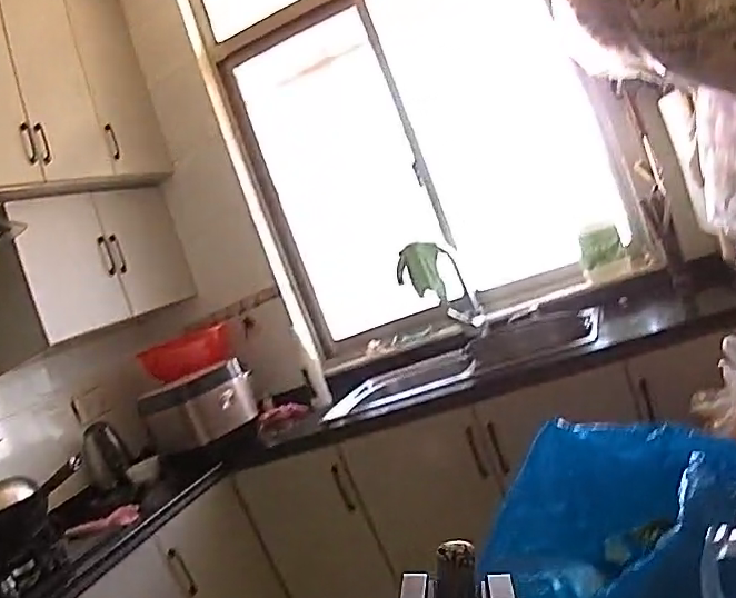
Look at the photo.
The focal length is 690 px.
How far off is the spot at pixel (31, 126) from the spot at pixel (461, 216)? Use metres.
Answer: 1.36 m
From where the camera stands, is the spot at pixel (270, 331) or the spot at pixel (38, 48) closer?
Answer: the spot at pixel (38, 48)
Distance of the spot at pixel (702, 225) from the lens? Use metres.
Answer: 1.65 m
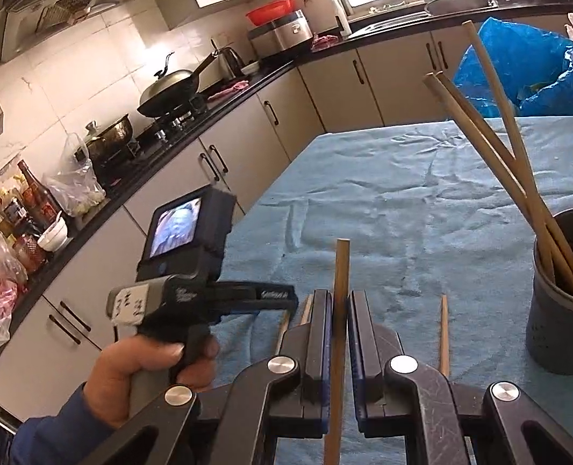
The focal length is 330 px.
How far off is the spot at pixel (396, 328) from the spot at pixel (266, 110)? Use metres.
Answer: 1.35 m
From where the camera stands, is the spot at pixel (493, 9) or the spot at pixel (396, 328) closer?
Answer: the spot at pixel (396, 328)
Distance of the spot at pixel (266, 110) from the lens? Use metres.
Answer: 1.45 m
